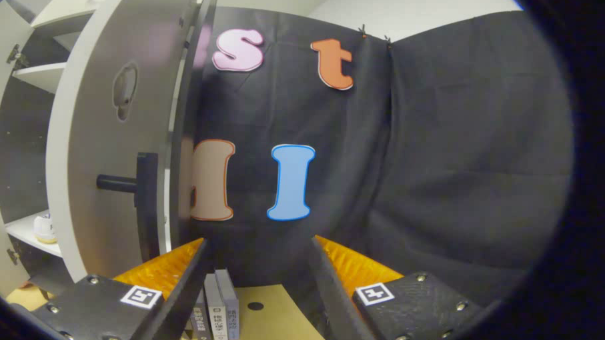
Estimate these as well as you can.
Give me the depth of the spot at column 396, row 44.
~35.4 inches
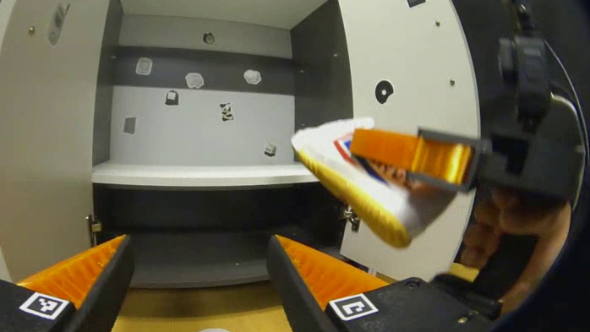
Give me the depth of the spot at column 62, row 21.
~5.5 inches
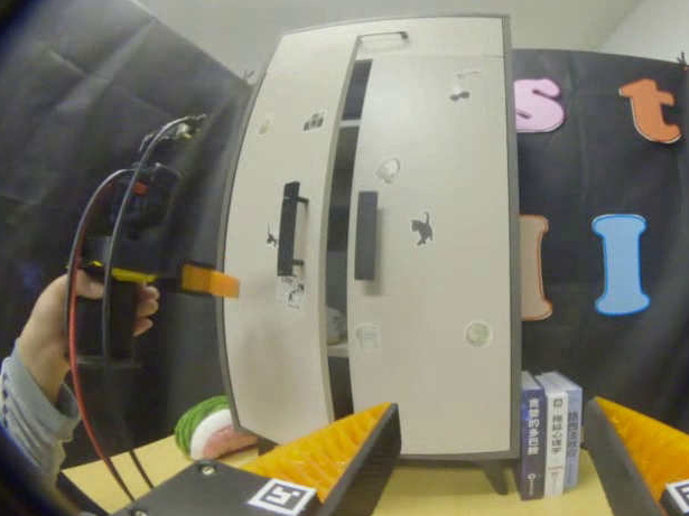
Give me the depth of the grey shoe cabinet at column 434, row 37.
~24.1 inches
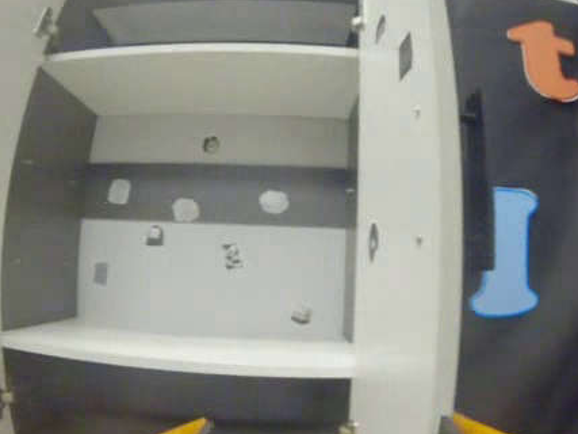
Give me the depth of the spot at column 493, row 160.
~35.5 inches
